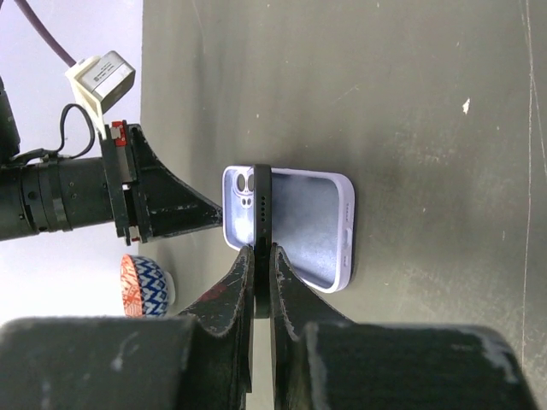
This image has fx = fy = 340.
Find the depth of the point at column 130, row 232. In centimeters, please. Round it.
26 centimeters
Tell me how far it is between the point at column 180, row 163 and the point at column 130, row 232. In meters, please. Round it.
0.18 meters
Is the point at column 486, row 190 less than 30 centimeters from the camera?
yes
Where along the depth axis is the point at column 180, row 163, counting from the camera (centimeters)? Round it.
43 centimeters
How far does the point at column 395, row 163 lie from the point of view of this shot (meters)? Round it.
0.18 meters
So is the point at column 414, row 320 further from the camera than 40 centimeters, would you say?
no
